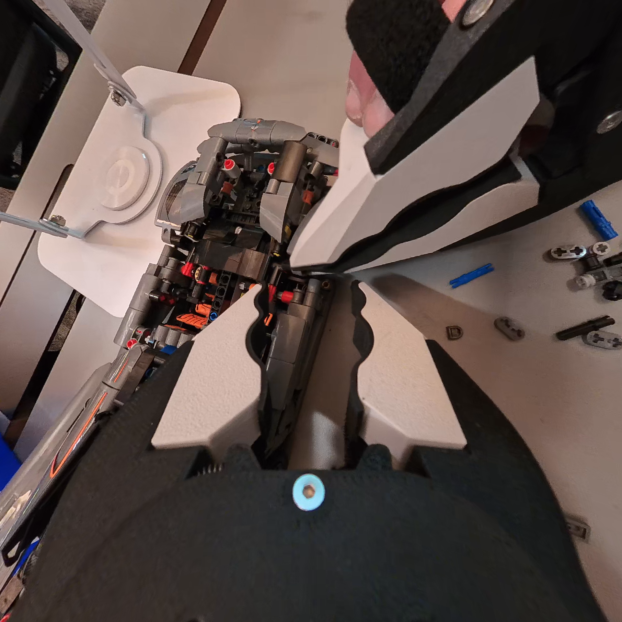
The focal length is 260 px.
Depth to the spot at (175,152), please. Report lengths in centimeters. Leave out the unit.
23.6

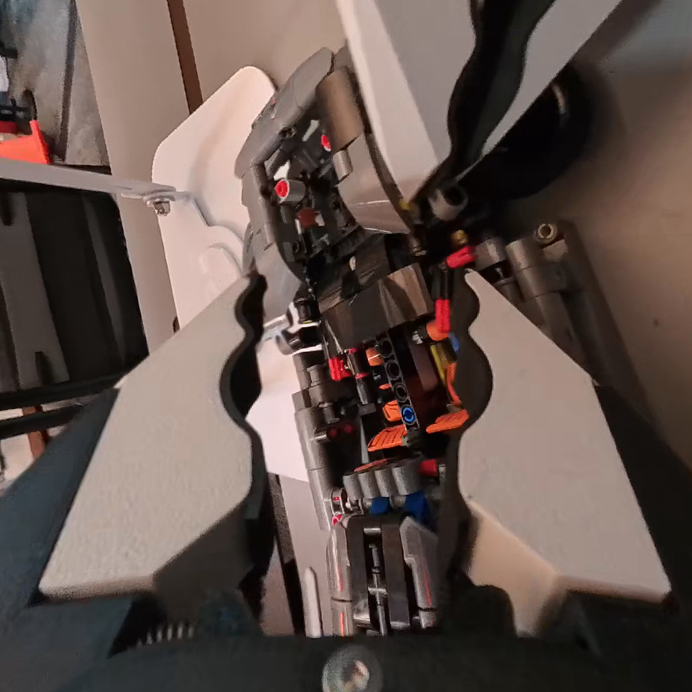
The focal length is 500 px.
Depth to the spot at (108,587), please. Report lengths in centimeters. Leave out the unit.
6.3

